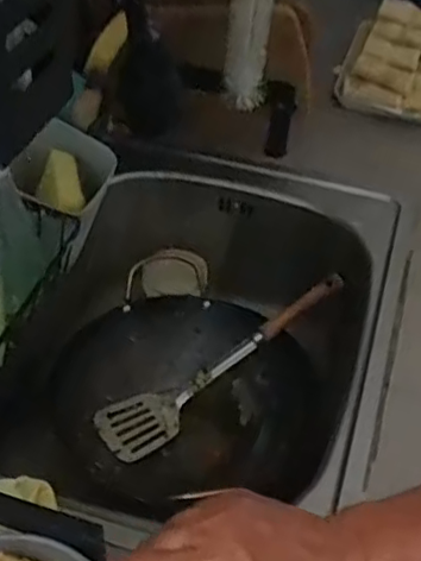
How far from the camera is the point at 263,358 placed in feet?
2.853

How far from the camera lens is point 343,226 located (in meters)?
0.891

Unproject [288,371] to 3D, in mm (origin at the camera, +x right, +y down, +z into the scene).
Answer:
(99, 115, 877)

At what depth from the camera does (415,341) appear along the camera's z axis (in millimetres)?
694

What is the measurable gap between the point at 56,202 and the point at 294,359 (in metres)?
0.366

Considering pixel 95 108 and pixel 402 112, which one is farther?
pixel 402 112

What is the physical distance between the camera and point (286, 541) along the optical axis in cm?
36.9

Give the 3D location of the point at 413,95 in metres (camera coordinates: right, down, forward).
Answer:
(0.281, -0.252, 1.007)

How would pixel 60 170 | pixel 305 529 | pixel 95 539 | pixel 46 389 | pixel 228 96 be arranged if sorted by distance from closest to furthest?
pixel 305 529, pixel 95 539, pixel 60 170, pixel 46 389, pixel 228 96

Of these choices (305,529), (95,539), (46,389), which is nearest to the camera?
(305,529)

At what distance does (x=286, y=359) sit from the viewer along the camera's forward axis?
0.875 meters

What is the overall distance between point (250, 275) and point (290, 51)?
309 millimetres

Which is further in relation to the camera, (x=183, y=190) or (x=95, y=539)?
(x=183, y=190)

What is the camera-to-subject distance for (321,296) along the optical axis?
87.4 centimetres

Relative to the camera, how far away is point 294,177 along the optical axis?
916 millimetres

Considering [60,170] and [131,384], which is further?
[131,384]

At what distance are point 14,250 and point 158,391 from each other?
35.1 centimetres

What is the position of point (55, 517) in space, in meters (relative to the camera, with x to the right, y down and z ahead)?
(-0.108, 0.164, 0.469)

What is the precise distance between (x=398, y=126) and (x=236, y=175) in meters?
0.261

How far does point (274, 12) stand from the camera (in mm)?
800

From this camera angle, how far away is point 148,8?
0.836 m

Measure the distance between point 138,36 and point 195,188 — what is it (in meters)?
0.190

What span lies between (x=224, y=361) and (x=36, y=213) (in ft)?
1.051
